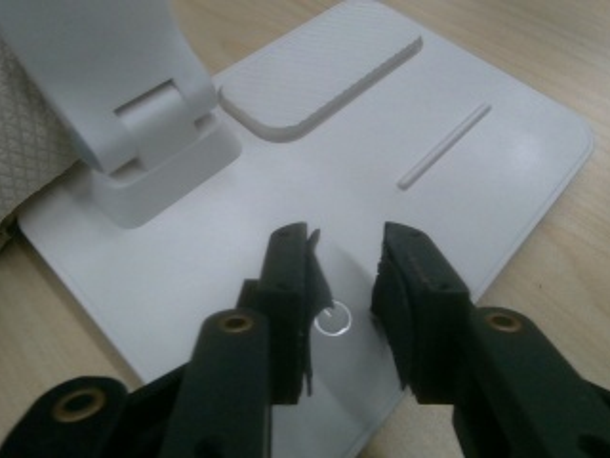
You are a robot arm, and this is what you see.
Distance to point (557, 163) exceeds distance to point (132, 418) by how much?
1) 6 inches
2) 2 inches
3) 1 inch
4) 3 inches
4
How far does point (546, 71) sit from point (100, 258)?
1) 8 inches
2) 4 inches
1
Depth to point (546, 71), please.
1) 8 inches
2) 5 inches
1
What's the depth of point (298, 23) in this frame?
1) 8 inches
2) 4 inches
3) 32 inches
4) 16 inches
1
How far off is point (100, 258) from whoever took this picture?
1) 1 inch
2) 5 inches
3) 3 inches
4) 8 inches
2
